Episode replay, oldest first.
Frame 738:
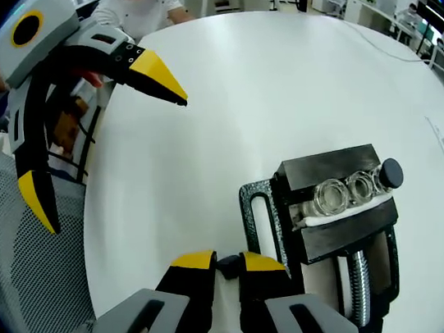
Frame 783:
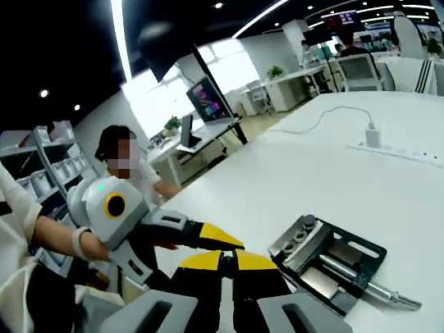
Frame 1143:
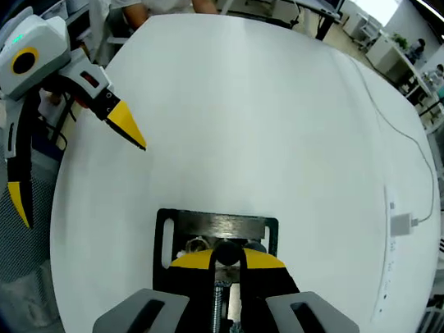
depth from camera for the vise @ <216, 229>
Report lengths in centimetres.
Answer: 14.1
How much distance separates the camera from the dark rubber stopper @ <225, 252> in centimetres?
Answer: 11.3
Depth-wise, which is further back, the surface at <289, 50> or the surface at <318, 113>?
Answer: surface at <289, 50>
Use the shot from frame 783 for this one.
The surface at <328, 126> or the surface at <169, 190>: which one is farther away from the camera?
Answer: surface at <169, 190>
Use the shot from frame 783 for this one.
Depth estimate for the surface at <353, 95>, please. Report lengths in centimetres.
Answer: 66.5
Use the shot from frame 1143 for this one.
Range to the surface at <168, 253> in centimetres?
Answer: 16.6
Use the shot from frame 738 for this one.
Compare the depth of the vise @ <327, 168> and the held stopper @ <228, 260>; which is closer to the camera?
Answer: vise
